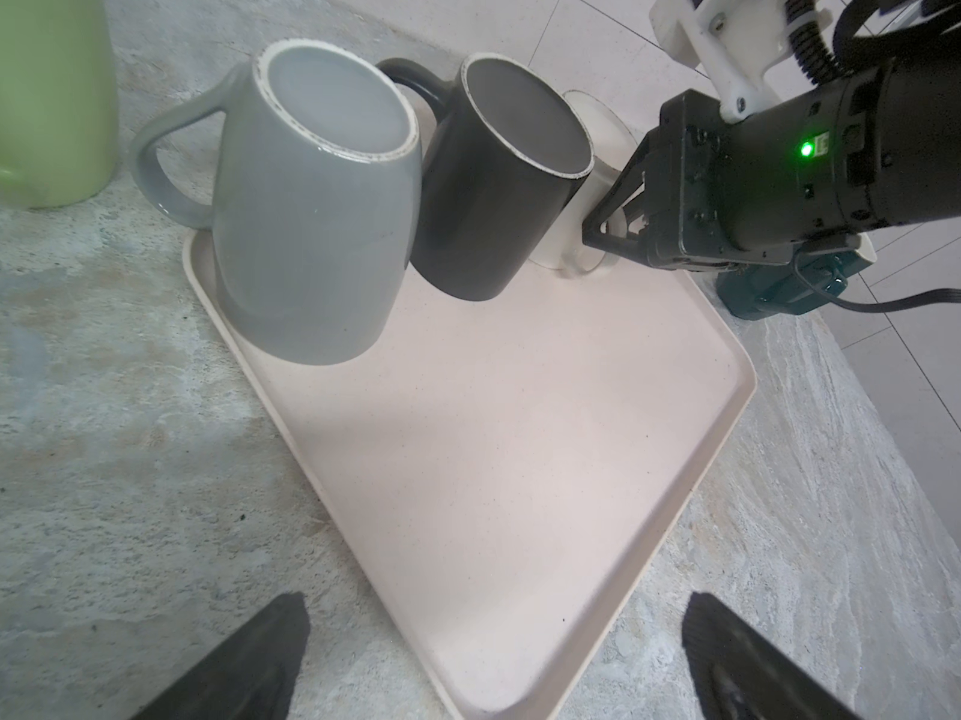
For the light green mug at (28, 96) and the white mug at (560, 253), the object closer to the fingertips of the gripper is the light green mug.
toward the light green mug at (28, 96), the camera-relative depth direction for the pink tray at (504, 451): closer
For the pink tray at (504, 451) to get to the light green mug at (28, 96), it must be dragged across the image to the left.
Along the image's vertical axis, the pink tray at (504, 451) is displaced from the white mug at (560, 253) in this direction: down.
